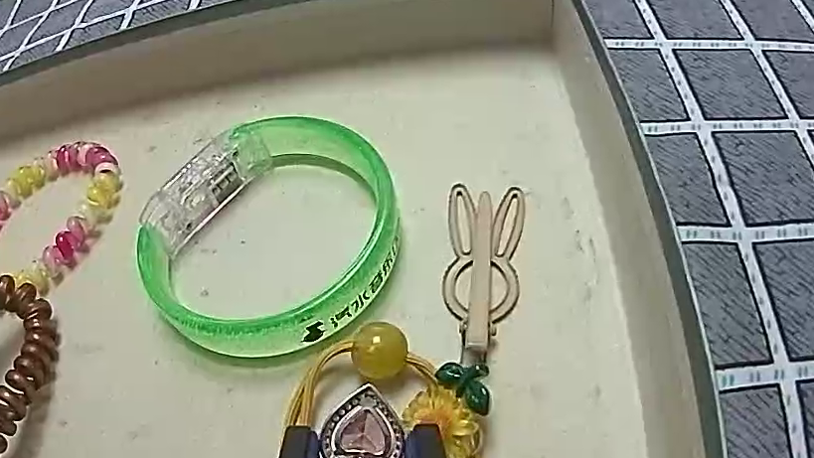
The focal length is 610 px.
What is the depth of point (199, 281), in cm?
17.3
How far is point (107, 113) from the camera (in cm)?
22.4
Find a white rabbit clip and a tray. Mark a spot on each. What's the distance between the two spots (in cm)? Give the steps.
White rabbit clip: pixel (485, 235), depth ≈ 16.1 cm
Tray: pixel (474, 74), depth ≈ 19.5 cm
Gap in the image plane ≈ 5.9 cm
Depth gap = 19.5 - 16.1 = 3.4 cm
Distance = √(gap in the image plane² + depth gap²) = √(5.9² + 3.4²) = 6.8 cm
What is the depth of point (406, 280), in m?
0.16
